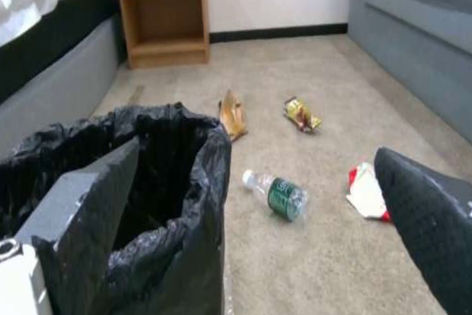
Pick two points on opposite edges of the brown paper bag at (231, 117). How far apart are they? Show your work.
True size ~ 16.2 cm
Opposite edges: (227, 90), (235, 140)
Apparent size = sqrt((235 - 227)**2 + (140 - 90)**2) = 51 px
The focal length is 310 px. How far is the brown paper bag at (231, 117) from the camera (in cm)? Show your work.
Depth = focal length * true size / apparent size = 310 * 16.2 / 51 = 98.5 cm
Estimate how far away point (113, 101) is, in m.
1.243
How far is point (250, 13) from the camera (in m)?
1.811
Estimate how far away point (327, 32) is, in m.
1.865
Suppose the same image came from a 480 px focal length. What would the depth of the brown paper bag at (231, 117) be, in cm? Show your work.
Depth = focal length * true size / apparent size = 480 * 16.2 / 51 = 152.5 cm
